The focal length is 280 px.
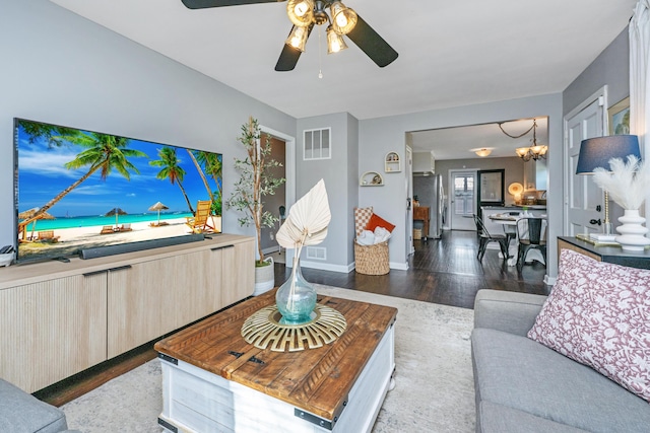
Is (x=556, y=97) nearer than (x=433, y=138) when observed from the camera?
Yes

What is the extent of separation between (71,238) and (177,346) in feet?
4.18

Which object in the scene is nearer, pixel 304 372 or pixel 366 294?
pixel 304 372

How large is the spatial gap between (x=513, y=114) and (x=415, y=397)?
12.7 feet

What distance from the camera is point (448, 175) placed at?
32.9 ft

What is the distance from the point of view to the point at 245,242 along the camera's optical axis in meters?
2.94

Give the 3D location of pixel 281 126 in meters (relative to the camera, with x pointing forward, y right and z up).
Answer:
(4.34, -0.66, 1.39)

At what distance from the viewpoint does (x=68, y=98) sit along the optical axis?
79.6 inches

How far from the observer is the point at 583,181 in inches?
120

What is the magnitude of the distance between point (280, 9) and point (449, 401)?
275 cm

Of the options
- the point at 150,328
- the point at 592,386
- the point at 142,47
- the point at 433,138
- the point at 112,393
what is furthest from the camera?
the point at 433,138

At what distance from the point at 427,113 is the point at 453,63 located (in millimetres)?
1510

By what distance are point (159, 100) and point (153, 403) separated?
7.96 ft

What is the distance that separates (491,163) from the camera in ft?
31.0

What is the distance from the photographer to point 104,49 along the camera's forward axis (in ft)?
7.26

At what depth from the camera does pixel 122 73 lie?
2328 mm

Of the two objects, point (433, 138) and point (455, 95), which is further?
point (433, 138)

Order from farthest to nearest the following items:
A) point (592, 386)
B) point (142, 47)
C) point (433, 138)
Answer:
point (433, 138) > point (142, 47) > point (592, 386)

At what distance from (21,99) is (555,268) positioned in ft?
17.6

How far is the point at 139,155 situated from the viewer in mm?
2248

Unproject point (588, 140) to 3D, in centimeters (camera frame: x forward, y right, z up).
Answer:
(197, 185, 53)

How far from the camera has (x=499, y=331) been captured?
149 cm

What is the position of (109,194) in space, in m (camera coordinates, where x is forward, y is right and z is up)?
(2.06, -1.58, 0.16)
